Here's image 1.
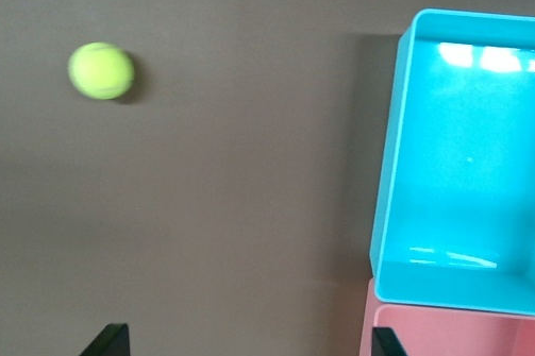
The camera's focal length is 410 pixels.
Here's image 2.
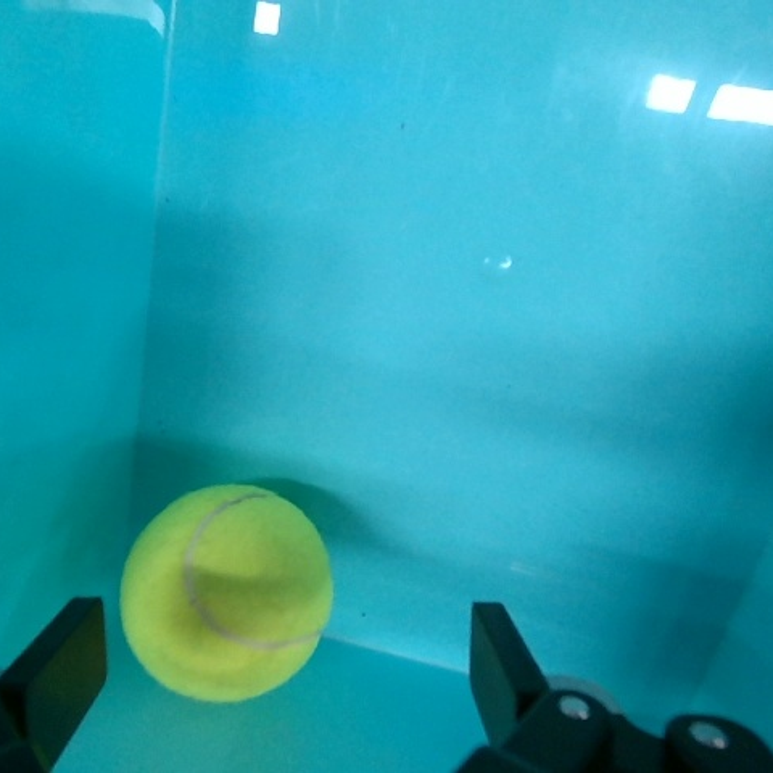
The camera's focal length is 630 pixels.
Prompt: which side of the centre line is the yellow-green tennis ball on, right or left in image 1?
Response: left

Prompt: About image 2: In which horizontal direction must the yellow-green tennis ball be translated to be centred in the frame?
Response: right

